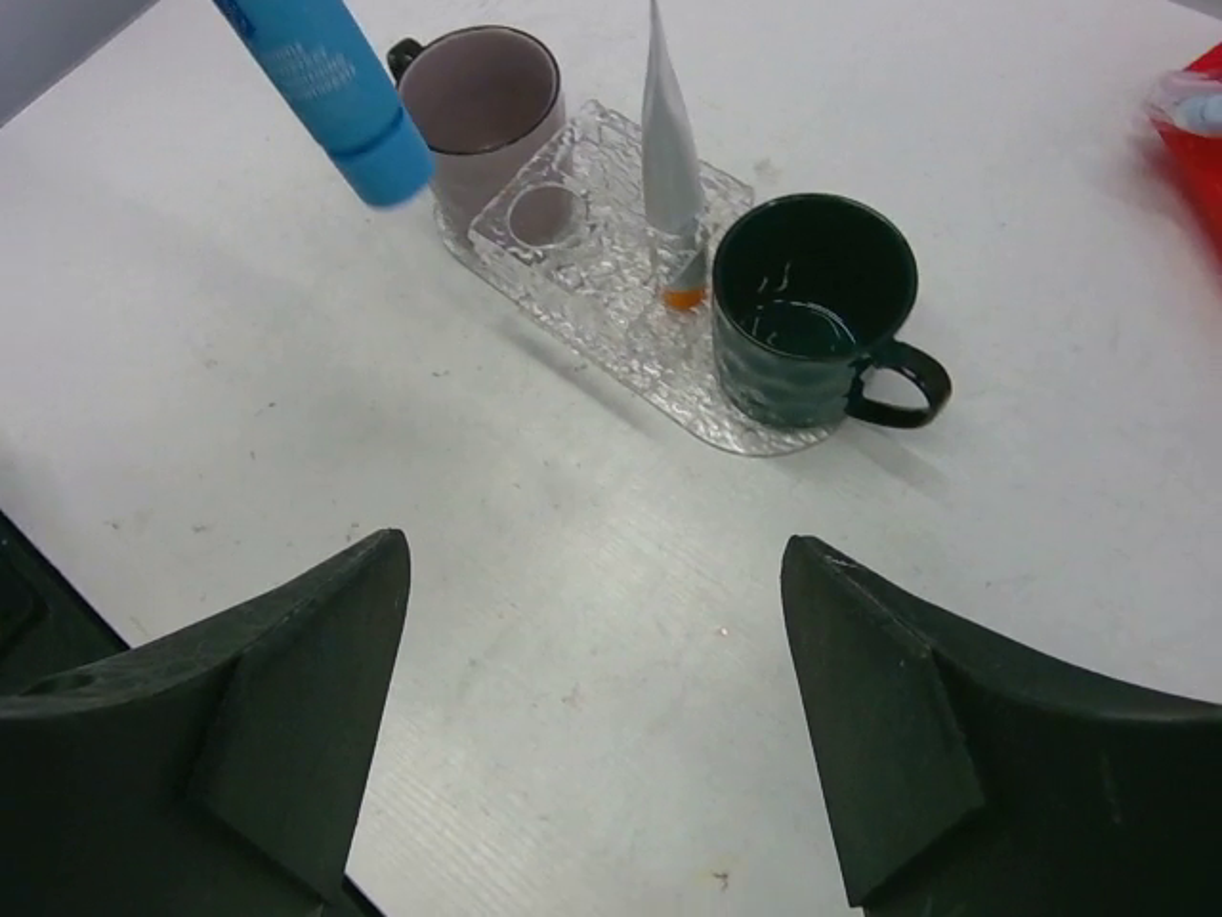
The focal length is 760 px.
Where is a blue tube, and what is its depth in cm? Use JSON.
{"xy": [312, 48], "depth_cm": 20.5}
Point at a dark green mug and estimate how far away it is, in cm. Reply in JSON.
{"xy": [812, 272], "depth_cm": 38.4}
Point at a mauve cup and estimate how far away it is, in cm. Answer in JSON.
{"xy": [482, 96], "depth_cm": 43.6}
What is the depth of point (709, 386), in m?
0.410
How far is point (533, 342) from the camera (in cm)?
43.3
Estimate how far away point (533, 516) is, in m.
0.394
